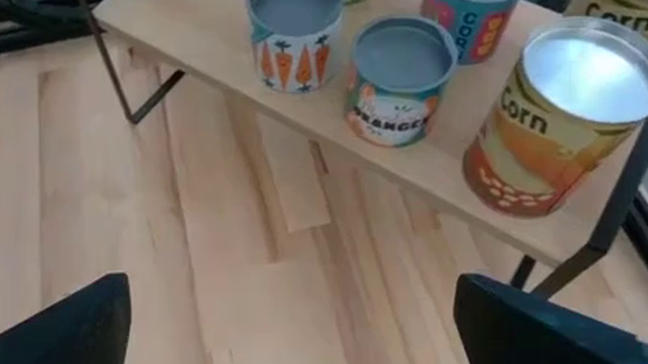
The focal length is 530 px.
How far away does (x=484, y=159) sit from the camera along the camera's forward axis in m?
0.337

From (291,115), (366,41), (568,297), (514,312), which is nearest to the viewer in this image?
(514,312)

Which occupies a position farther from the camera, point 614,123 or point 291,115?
point 291,115

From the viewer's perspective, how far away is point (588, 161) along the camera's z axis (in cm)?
29.7

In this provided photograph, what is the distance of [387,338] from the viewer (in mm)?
455

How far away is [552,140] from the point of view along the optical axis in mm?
288

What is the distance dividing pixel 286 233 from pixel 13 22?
0.426m

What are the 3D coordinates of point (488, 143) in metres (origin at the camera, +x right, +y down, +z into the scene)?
(0.093, -0.022, 0.329)

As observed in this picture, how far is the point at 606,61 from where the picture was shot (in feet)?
0.945

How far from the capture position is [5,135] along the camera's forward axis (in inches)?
20.95

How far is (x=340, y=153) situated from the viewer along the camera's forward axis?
1.255 ft

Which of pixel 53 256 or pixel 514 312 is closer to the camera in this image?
pixel 514 312

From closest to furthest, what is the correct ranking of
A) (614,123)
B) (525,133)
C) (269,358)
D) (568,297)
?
(614,123), (525,133), (269,358), (568,297)

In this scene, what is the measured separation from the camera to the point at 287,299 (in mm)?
465

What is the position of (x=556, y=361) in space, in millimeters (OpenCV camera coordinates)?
(34, 26, 83)

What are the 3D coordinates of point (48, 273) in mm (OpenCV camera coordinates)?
(-252, 83, 459)

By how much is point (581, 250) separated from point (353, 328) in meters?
0.198

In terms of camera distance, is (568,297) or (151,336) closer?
(151,336)

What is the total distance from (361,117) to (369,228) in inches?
6.67

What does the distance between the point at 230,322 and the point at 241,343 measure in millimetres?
21

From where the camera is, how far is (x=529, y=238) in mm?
345

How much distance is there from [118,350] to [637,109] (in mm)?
265

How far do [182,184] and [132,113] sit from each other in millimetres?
104
